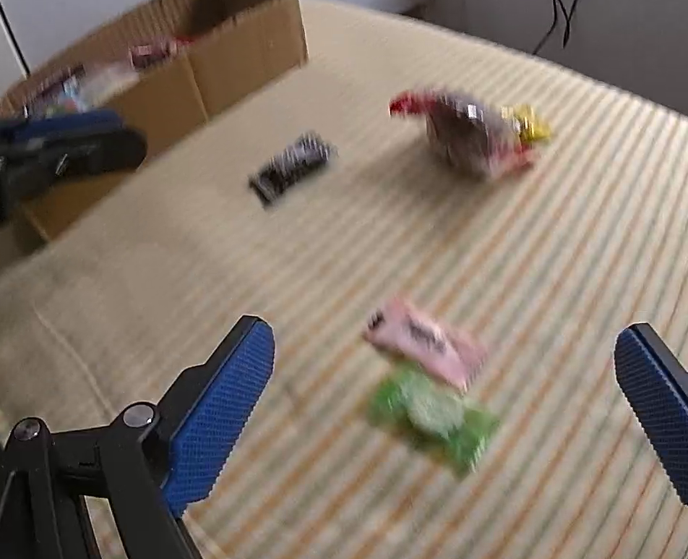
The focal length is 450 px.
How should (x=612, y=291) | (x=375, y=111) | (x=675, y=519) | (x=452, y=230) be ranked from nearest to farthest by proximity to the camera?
1. (x=675, y=519)
2. (x=612, y=291)
3. (x=452, y=230)
4. (x=375, y=111)

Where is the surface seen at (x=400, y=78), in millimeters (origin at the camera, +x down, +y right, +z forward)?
(-143, 37, 293)

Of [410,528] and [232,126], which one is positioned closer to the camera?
[410,528]

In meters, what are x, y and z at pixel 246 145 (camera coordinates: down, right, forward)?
(-0.085, -0.067, 0.280)

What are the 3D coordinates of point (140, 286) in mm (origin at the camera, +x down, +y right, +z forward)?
(8, -112, 227)

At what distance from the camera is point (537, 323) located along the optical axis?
0.586 feet

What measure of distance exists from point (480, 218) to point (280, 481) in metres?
0.156

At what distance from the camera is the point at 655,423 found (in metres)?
0.077

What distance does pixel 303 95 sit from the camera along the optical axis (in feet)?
0.989

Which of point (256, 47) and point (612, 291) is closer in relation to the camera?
point (612, 291)

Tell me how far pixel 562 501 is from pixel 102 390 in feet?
0.679

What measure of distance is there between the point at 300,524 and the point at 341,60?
0.313m

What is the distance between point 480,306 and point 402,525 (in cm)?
9.9

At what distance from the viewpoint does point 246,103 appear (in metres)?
0.308

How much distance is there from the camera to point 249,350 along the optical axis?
10.8 cm

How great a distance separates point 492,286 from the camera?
0.193 meters

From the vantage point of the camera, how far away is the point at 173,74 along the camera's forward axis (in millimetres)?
253

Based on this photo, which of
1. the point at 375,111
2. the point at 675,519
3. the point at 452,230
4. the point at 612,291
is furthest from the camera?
the point at 375,111

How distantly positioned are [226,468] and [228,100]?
24.6cm

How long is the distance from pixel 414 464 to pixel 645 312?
120 millimetres

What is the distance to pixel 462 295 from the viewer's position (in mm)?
194

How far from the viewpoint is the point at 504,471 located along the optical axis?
148 mm

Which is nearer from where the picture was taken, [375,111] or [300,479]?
[300,479]
